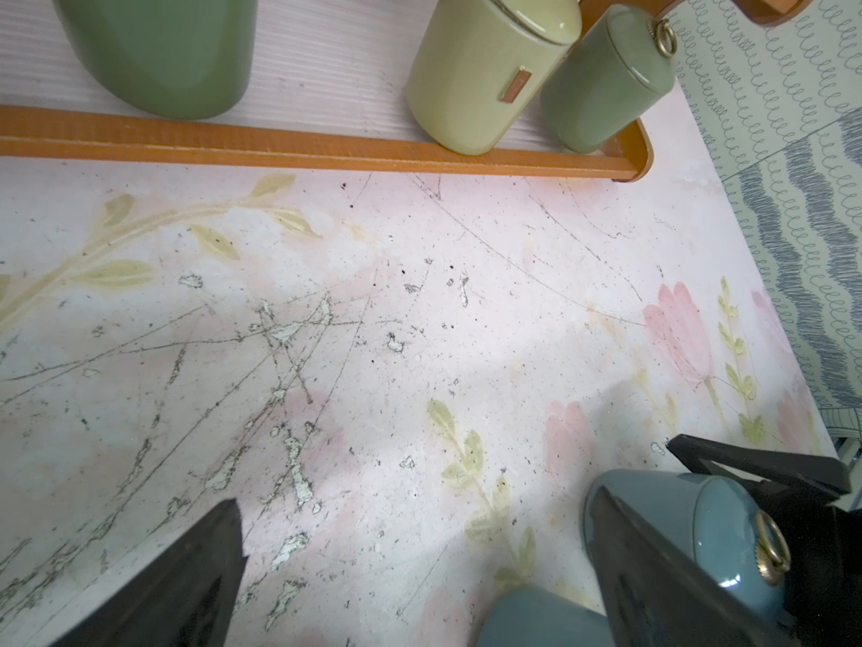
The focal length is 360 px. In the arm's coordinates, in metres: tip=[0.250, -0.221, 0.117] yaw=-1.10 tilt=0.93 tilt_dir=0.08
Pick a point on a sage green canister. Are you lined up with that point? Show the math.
Sage green canister: pixel (166, 52)
Going straight down, the gripper lands at: (325, 492)
Error right in the image ≈ -0.092 m
Error up in the image ≈ 0.156 m
Image right, in the arm's axes = (cos(yaw), sin(yaw)) = (cos(-1.10), sin(-1.10)) = (0.454, -0.891)
Image up, in the arm's axes = (-sin(yaw), cos(yaw)) = (0.891, 0.454)
Move = error right * image right + error up * image up = -0.092 * (0.454, -0.891) + 0.156 * (0.891, 0.454) = (0.097, 0.153) m
Goal = tip + move = (0.250, -0.221) + (0.097, 0.153) = (0.347, -0.068) m
Length of the move = sqrt(0.097^2 + 0.153^2) = 0.181 m
Lined up (within 0.02 m)? 0.181 >= 0.02, so no
